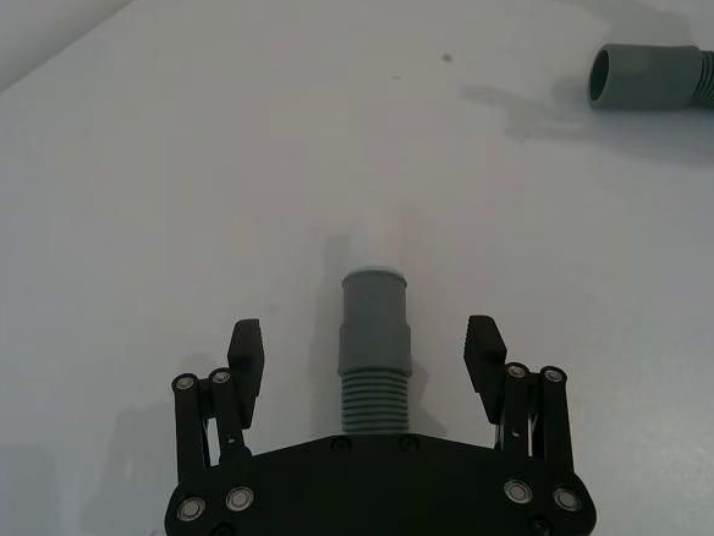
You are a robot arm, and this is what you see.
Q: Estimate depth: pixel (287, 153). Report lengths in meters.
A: around 0.243 m
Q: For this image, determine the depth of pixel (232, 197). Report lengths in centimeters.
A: around 23.0 cm
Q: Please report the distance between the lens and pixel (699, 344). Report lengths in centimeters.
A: around 22.5 cm
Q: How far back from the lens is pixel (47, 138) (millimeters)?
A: around 234 mm
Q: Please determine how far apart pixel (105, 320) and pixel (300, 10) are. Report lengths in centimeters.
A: around 21.1 cm
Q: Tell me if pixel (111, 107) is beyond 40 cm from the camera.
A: no
